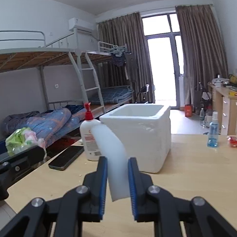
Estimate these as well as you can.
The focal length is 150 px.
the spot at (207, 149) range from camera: 44.8cm.
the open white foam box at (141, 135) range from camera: 36.4cm.
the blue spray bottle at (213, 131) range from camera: 44.3cm.
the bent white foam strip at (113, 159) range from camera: 12.0cm.
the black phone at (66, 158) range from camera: 50.4cm.
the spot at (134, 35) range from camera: 346.2cm.
